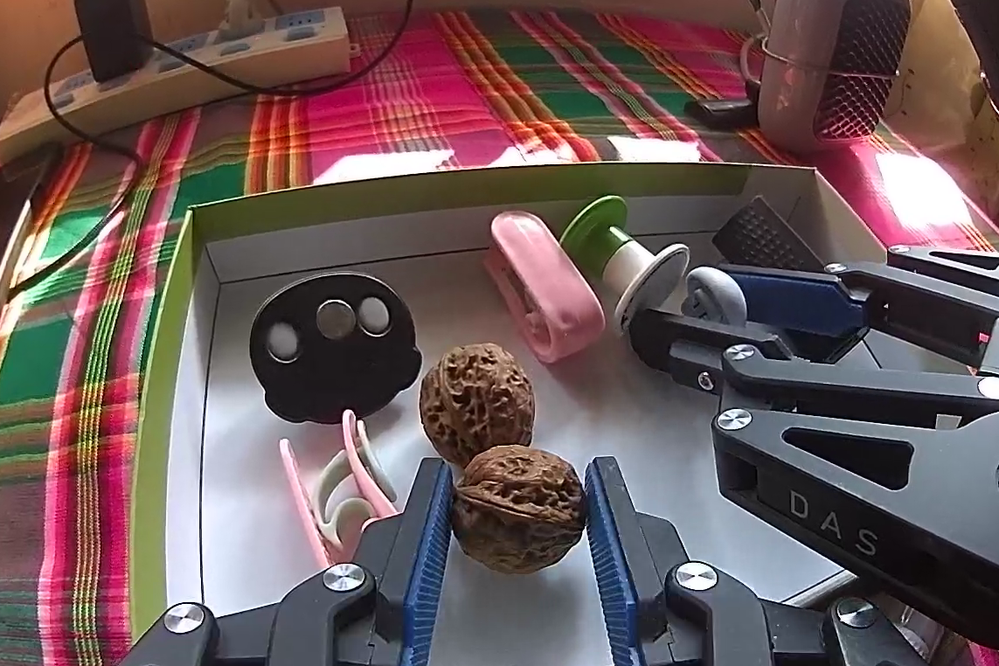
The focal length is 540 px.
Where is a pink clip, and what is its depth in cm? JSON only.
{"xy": [558, 313], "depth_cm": 14.9}
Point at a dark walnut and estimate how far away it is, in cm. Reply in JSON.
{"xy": [518, 502], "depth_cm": 10.7}
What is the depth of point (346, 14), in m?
0.360
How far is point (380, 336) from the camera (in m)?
0.145
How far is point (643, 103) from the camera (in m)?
0.297
